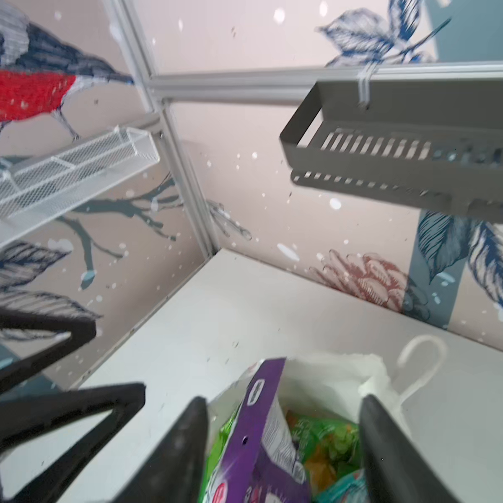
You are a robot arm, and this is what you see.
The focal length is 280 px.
The gap between the jaw tips and the purple packet is about 14 cm.
